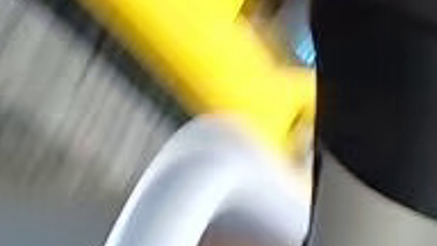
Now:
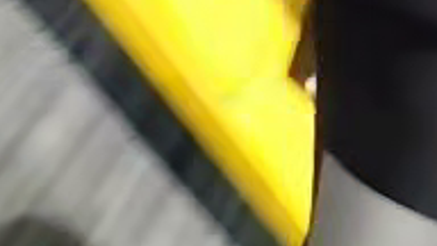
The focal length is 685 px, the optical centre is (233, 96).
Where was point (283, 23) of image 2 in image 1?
out of view
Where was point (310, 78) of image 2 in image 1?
out of view
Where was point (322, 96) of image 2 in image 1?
on the gripper
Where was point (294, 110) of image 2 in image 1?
out of view
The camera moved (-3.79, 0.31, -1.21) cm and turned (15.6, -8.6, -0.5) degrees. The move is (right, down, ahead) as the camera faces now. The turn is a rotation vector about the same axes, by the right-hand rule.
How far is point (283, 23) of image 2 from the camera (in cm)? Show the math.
In image 1: out of view, so can't triangulate
Depth by eye ≈ 61.3 cm
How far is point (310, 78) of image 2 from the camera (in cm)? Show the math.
In image 1: out of view, so can't triangulate
Depth by eye ≈ 63.9 cm
